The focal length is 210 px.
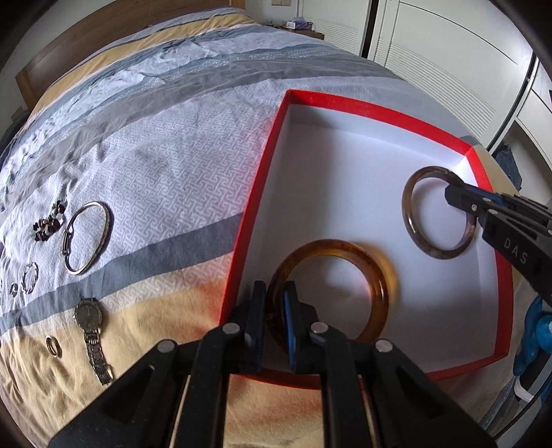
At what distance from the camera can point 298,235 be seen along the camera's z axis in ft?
0.445

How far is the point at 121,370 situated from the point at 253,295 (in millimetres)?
107

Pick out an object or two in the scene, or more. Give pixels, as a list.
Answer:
- gold ring (54,345)
- dark bead bracelet (48,221)
- wristwatch (90,331)
- brown bangle (413,238)
- amber bangle (375,286)
- silver bangle (88,238)

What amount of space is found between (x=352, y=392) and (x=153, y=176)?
19.1cm

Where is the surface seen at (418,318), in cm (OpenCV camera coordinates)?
(9.7, 5.8, 10.9)

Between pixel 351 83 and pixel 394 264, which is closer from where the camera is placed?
pixel 394 264

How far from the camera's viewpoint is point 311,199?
0.484 feet

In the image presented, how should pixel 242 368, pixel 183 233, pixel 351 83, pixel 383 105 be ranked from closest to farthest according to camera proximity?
pixel 242 368 → pixel 183 233 → pixel 383 105 → pixel 351 83

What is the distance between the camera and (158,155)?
0.167 meters

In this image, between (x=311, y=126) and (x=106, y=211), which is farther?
(x=311, y=126)

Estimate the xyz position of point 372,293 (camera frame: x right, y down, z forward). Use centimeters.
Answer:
(6.1, 3.8, 11.7)

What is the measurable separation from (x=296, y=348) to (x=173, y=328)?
77 millimetres

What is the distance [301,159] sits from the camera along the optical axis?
0.536ft

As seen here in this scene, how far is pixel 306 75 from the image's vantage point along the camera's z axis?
249 millimetres

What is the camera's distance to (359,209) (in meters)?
0.144

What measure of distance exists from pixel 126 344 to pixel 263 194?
0.133 m

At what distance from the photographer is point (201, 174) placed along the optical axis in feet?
0.508

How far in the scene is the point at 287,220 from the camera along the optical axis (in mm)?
140
